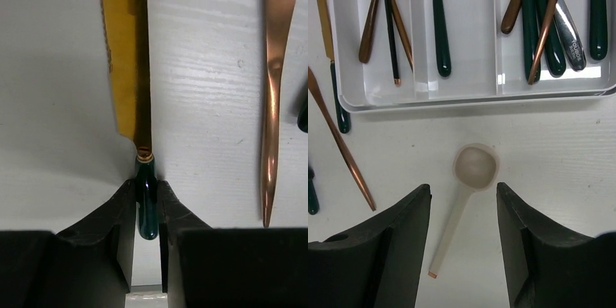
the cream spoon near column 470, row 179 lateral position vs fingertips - Right: 3 millimeters
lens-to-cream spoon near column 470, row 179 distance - 261 millimeters
